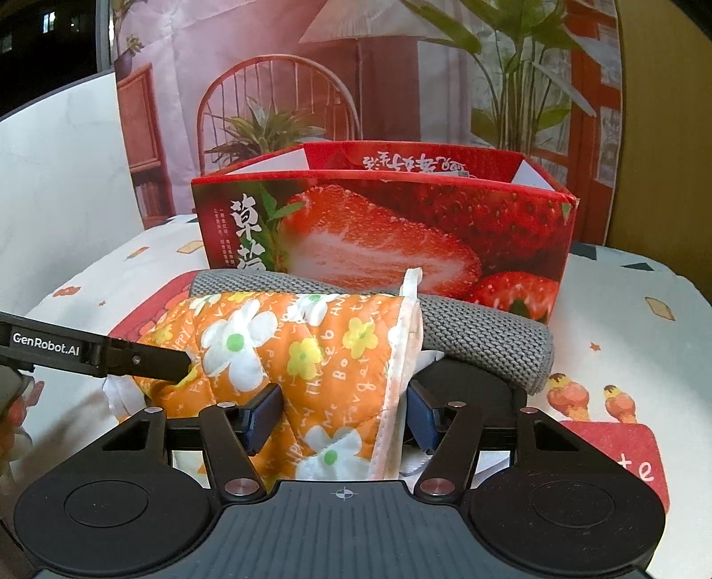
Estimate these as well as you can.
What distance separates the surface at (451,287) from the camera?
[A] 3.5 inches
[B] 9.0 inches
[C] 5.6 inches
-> [B]
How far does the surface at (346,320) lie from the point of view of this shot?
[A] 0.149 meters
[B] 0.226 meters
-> [A]
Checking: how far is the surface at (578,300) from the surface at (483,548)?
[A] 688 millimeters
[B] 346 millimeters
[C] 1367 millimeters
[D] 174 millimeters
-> [B]
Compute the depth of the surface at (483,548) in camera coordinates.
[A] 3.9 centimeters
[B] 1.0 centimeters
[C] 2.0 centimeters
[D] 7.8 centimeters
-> [A]
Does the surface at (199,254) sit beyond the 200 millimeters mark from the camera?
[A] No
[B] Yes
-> [B]
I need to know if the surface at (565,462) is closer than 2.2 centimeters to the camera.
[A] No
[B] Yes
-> [A]
